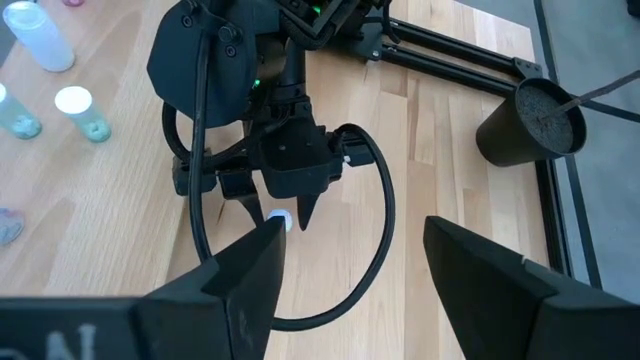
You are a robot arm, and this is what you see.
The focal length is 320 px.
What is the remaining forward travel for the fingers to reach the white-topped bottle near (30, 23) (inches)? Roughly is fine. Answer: 8 in.
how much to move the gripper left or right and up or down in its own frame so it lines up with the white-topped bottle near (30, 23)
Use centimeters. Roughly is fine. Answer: Left 27 cm, up 9 cm.
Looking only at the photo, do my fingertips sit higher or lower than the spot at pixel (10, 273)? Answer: Higher.
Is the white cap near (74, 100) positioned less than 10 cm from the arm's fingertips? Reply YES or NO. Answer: NO.
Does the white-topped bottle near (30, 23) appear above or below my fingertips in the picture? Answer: Above.
